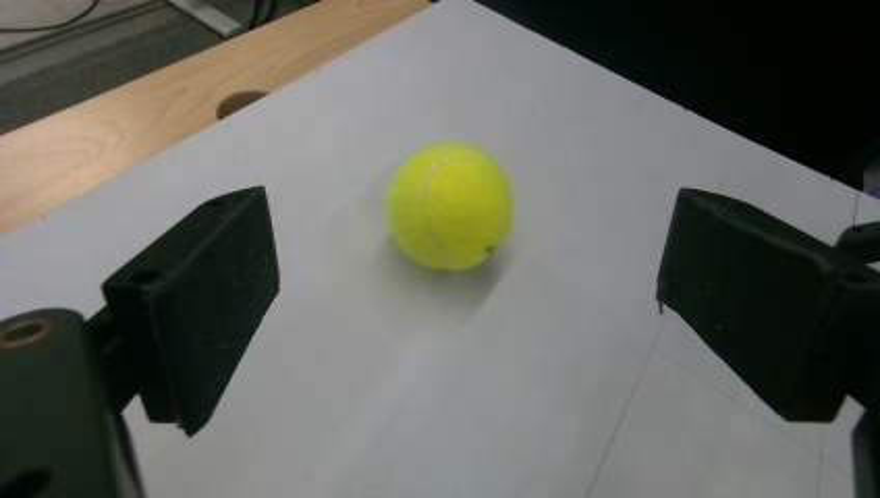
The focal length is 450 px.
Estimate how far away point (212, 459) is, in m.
0.183
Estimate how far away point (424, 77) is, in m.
0.364
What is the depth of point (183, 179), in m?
0.265
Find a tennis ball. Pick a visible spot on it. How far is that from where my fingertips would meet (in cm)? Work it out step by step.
Where the fingertips would meet: pixel (459, 229), depth ≈ 10.8 cm
Tennis ball: pixel (451, 196), depth ≈ 20.9 cm
Forward = object depth - fingertip depth = 20.9 - 10.8 = 10.1 cm
Right of the fingertips ≈ 0.1 cm
Down from the fingertips ≈ -2.0 cm
Total distance = √(forward² + right² + down²) = √(10.1² + 0.1² + (-2.0)²) = 10.3 cm
